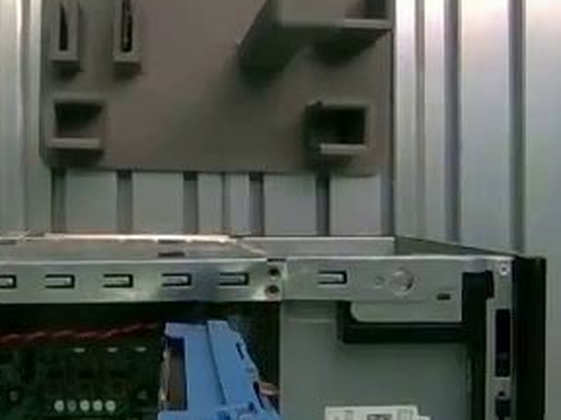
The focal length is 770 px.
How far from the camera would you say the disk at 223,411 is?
17.0 cm.
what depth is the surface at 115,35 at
42.5 cm.
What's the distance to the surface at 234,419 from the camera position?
16.2 cm.
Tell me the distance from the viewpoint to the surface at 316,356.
31.4 cm.
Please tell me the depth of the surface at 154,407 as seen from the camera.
44.3 cm.
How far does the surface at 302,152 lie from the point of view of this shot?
46.4 cm.
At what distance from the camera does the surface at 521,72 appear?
49.0 cm.
